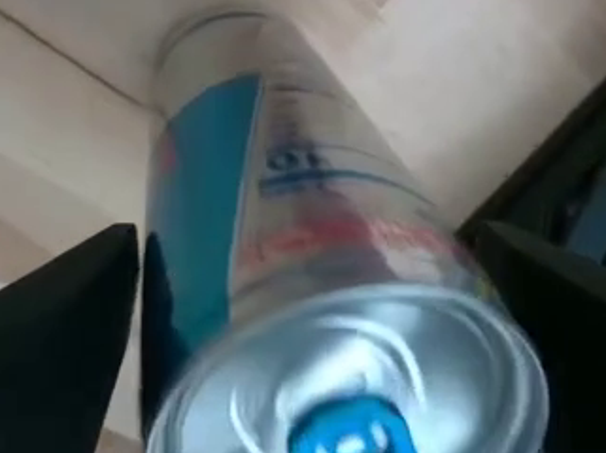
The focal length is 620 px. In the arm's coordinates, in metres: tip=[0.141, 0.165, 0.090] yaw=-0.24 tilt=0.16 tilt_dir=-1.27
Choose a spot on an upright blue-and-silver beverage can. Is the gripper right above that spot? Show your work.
Upright blue-and-silver beverage can: at (304, 285)
Where the gripper would land: (319, 257)
Gap right in the picture: about -0.008 m
Gap up in the picture: about 0.024 m (as if seen from straight overhead; perspective puts the point's pixel below the landing spot)
Picture right, in the arm's axes = (cos(yaw), sin(yaw)) = (cos(-0.24), sin(-0.24)) = (0.971, -0.238)
Picture up, in the arm's axes = (-sin(yaw), cos(yaw)) = (0.238, 0.971)
Move = gap right * picture right + gap up * picture up = -0.008 * (0.971, -0.238) + 0.024 * (0.238, 0.971) = (-0.002, 0.025) m
New position = tip + move = (0.141, 0.165) + (-0.002, 0.025) = (0.139, 0.190) m
Length of the move = sqrt((-0.002)^2 + 0.025^2) = 0.025 m
Lined up (within 0.02 m)? 0.025 >= 0.02, so no
